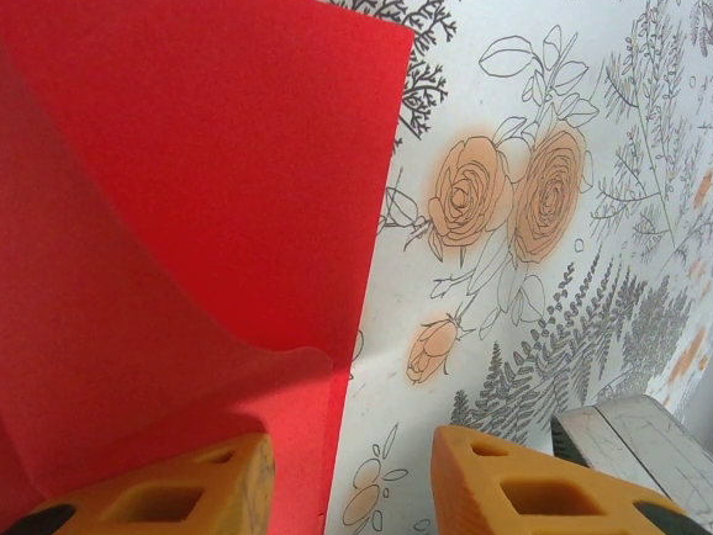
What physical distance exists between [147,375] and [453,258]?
0.07 m

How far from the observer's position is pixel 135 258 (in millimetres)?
63

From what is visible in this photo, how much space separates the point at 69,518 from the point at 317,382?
4.8 centimetres

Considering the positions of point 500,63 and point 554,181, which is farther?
point 554,181

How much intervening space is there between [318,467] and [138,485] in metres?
0.05

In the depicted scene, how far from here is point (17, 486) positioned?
0.06 meters

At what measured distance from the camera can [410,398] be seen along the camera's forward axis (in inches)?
4.89

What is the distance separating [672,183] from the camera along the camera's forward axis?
0.720 ft

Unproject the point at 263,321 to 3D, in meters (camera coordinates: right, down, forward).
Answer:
(-0.016, 0.009, 0.082)

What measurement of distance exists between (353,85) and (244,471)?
0.06m

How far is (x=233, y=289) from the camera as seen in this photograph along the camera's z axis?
7.6 cm

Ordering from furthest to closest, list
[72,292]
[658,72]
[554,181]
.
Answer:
1. [658,72]
2. [554,181]
3. [72,292]

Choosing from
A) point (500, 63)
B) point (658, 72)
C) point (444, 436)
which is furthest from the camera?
point (658, 72)

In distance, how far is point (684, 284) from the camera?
0.30 meters

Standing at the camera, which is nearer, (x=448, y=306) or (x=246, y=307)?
(x=246, y=307)

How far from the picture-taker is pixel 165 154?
6.2 cm

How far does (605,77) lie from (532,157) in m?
0.04

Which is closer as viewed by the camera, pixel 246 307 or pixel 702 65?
pixel 246 307

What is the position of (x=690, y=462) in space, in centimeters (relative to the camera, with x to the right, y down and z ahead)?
(6.8, 4.0, 10.0)

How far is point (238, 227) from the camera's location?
0.238ft

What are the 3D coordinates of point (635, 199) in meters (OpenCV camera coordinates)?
(0.109, -0.027, 0.193)

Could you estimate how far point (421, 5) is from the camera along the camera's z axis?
0.09 metres

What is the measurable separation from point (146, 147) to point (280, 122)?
20 millimetres
